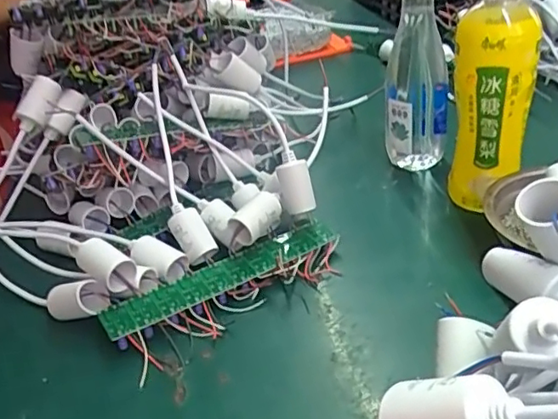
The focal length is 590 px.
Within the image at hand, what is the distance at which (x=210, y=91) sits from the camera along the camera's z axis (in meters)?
0.558

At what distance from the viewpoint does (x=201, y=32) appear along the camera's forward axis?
0.590 metres

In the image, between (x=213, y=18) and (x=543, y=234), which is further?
(x=213, y=18)

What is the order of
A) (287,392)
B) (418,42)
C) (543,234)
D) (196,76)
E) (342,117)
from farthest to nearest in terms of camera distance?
1. (342,117)
2. (196,76)
3. (418,42)
4. (287,392)
5. (543,234)

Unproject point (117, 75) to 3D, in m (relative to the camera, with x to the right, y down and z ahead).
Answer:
(-0.166, -0.138, 0.607)

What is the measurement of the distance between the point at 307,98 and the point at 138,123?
0.292m

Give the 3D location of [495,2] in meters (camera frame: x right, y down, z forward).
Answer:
(0.167, -0.159, 0.453)

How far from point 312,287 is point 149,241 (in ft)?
0.480

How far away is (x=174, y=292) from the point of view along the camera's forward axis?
1.501 ft

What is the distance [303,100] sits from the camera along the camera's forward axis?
31.85 inches

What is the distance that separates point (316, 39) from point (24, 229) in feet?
1.898

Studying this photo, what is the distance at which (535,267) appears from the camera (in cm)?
29.3

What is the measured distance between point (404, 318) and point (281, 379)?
102mm

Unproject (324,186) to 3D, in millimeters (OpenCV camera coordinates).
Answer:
(47, -24, 605)

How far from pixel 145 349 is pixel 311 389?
127 mm

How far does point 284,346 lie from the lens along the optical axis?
1.390ft

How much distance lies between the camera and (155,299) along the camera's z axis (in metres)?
0.452

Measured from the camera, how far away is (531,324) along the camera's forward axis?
235 millimetres

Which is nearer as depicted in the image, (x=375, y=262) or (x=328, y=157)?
(x=375, y=262)

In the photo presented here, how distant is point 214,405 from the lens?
0.381 meters

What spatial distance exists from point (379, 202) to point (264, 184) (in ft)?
0.375

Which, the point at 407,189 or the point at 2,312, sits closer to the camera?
the point at 2,312

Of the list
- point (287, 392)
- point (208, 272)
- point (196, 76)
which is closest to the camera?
point (287, 392)
